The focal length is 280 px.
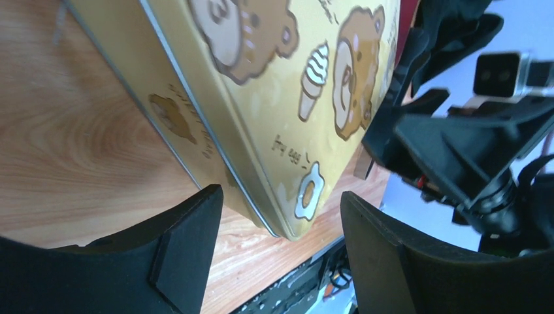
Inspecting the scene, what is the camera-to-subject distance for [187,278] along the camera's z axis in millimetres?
97

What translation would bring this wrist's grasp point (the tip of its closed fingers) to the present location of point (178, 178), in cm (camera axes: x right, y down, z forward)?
(-6.0, -0.7, 1.6)

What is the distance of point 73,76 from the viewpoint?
108mm

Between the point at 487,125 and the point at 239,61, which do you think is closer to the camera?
the point at 239,61

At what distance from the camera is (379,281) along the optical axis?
8.7cm

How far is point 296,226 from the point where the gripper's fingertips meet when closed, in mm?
21

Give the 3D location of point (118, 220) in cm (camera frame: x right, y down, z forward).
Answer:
(-8.3, 3.1, 14.2)

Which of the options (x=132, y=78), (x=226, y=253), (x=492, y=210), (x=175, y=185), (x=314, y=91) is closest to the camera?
(x=132, y=78)

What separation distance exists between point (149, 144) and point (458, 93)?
76.7 centimetres

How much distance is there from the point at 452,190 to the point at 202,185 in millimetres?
169

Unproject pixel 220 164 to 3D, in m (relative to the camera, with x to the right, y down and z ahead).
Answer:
(-0.028, 0.002, 0.128)

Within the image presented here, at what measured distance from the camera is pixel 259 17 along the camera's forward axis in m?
0.095

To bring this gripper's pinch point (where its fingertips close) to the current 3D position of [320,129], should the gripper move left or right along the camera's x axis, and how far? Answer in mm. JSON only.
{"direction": "right", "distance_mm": 21}

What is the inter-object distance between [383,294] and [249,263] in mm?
203

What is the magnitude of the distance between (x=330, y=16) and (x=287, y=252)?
0.269 meters

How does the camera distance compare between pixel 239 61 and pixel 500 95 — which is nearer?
pixel 239 61

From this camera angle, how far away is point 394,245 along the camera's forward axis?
0.076m

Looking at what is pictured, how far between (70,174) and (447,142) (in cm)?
21.8

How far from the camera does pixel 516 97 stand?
25.2 cm

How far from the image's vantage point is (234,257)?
242 mm

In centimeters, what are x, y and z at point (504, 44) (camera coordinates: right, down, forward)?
(51.6, -26.6, 64.5)

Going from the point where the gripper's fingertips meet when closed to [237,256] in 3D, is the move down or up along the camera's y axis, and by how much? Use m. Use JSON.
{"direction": "down", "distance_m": 0.065}

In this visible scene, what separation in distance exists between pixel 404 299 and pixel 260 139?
0.073 meters

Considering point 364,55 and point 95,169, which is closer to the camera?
point 95,169

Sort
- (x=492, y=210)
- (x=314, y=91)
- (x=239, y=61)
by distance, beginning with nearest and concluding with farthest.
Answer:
(x=239, y=61), (x=314, y=91), (x=492, y=210)

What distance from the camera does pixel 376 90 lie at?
8.16 inches

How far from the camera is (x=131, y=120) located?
132mm
